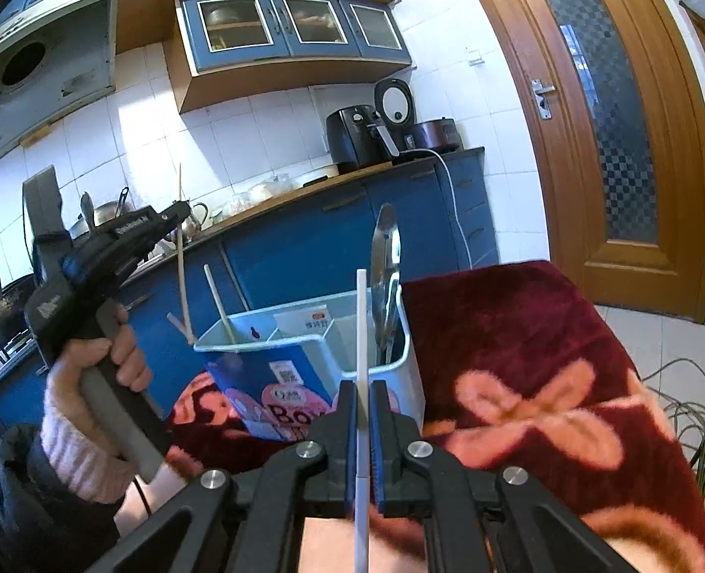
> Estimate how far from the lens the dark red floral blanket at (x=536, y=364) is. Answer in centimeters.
about 25.2 centimeters
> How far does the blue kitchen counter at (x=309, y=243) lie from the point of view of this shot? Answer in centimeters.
about 81.7 centimeters
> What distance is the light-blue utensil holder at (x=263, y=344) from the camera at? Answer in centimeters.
about 21.6 centimeters
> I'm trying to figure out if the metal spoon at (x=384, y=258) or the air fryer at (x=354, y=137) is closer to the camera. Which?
the metal spoon
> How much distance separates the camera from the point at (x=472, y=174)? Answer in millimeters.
about 1290 millimeters
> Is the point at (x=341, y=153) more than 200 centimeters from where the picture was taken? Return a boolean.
false
